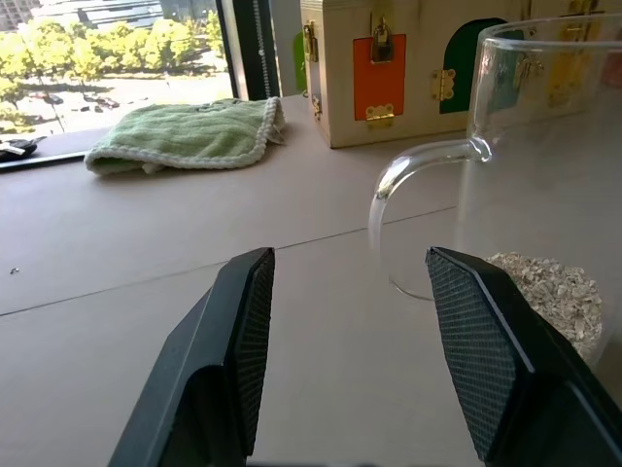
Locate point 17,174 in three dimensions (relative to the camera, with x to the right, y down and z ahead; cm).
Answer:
(-30.5, -6.5, 39.7)

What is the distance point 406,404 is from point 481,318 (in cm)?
9.6

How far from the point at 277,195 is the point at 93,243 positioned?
0.458ft

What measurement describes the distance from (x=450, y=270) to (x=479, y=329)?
0.019 metres

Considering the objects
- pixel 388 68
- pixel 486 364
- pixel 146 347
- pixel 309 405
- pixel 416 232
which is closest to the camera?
pixel 486 364

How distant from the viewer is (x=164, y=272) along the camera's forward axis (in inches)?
9.33

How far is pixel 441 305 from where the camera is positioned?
0.094 m

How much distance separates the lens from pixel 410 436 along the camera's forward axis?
0.462ft

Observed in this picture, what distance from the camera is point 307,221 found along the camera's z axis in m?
0.275

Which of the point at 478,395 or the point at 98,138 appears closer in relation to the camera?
the point at 478,395

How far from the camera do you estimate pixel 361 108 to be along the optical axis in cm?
36.2

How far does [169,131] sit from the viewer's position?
1.266 ft

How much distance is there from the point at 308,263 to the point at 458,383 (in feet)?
0.512

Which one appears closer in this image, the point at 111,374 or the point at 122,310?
the point at 111,374

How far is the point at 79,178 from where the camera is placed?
375 mm

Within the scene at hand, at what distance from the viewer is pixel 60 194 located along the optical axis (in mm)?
348

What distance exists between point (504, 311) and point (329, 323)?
0.424 ft

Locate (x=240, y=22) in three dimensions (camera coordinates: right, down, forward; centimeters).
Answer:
(-12.2, -37.3, 66.5)

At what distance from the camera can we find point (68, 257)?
0.853 feet

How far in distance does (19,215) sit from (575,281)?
0.390m

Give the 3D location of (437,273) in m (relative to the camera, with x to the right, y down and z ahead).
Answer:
(0.032, 0.010, 0.097)

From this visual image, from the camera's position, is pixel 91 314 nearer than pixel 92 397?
No

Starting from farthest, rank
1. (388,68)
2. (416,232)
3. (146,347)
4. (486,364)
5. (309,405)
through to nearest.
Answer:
(388,68)
(416,232)
(146,347)
(309,405)
(486,364)
